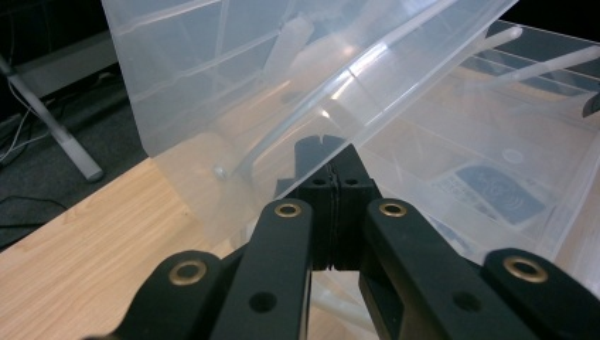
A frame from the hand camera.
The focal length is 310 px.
pixel (111,269) observed depth: 32 centimeters
pixel (488,235) camera depth: 32 centimeters
viewer distance to pixel (415,176): 37 centimeters
pixel (459,165) or pixel (454,114) in front: Pixel (459,165)
pixel (67,221) camera range: 37 centimeters
pixel (67,221)–pixel (459,165) distance: 48 centimeters
